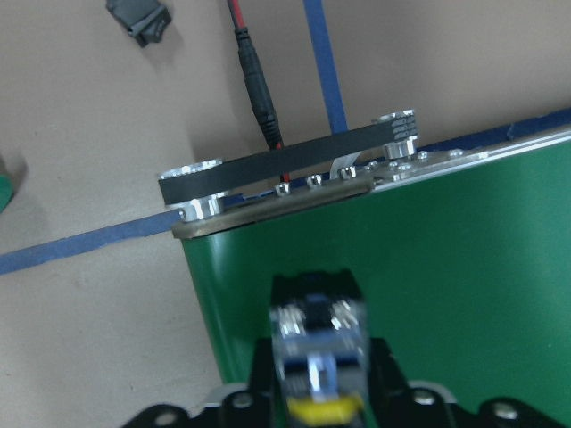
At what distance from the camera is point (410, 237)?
0.175 meters

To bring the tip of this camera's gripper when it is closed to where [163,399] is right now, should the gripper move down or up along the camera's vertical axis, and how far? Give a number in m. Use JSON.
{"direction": "down", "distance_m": 0.049}

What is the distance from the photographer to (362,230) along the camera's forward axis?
170 millimetres

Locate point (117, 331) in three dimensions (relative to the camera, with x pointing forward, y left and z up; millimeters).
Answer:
(228, 94, -64)

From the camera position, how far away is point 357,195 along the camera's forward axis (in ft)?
0.548

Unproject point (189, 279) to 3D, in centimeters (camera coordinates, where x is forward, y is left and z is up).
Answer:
(23.1, 5.5, -3.6)

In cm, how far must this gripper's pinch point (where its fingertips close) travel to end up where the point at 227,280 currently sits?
4.8

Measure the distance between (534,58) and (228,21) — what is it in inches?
7.25

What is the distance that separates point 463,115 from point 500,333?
0.128 m

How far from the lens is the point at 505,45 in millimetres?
246

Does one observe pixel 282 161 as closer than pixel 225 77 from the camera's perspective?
Yes

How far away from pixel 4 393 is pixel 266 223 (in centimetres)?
18.3

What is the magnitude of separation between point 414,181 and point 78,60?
17.2 centimetres

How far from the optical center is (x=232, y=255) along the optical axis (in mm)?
161

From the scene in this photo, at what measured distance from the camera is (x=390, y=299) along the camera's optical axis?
17.7 centimetres

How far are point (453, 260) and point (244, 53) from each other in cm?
14.4

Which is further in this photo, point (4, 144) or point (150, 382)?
point (150, 382)

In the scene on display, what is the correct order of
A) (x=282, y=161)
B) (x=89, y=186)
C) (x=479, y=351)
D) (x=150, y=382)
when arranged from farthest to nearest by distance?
(x=150, y=382), (x=89, y=186), (x=479, y=351), (x=282, y=161)

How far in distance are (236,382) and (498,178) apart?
0.140 metres

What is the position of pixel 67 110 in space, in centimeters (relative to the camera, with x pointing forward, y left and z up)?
(20.7, 11.0, 5.3)

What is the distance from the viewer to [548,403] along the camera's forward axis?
199mm

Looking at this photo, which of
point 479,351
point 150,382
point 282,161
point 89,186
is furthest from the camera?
point 150,382

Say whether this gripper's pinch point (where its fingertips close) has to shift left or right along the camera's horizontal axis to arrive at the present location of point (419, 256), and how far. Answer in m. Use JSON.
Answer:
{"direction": "right", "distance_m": 0.044}

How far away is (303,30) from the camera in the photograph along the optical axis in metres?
0.222

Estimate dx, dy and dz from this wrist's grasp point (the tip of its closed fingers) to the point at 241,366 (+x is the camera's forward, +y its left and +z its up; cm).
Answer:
(0.9, 3.1, -0.5)

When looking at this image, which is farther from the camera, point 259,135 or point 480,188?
point 259,135

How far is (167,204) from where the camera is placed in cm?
15.7
